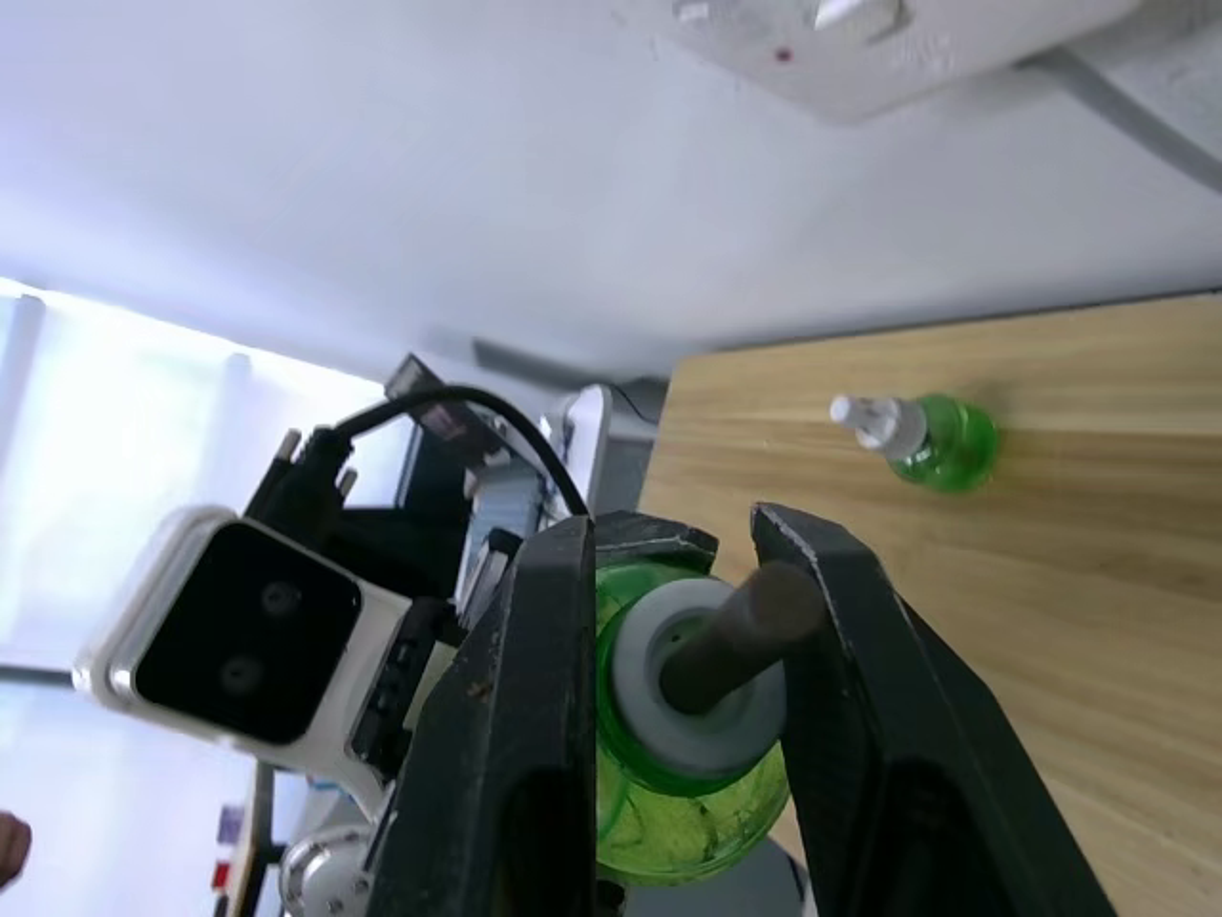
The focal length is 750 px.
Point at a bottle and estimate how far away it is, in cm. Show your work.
Location: (936, 440)
Endpoints: (898, 474), (926, 395)
Span in the image = √((926 − 898)² + (474 − 395)²) = 84 px
True span ≈ 4.1 cm
Distance from the camera = focal length × true span / span in the image = 750 × 4.1 / 84 = 36.6 cm
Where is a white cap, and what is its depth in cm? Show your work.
Location: (888, 425)
Endpoints: (846, 426), (926, 430)
Span in the image = √((926 − 846)² + (430 − 426)²) = 80 px
True span ≈ 3.8 cm
Distance from the camera = focal length × true span / span in the image = 750 × 3.8 / 80 = 35.6 cm
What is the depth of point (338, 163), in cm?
51.4
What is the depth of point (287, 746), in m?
0.166
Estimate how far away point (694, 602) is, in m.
0.086
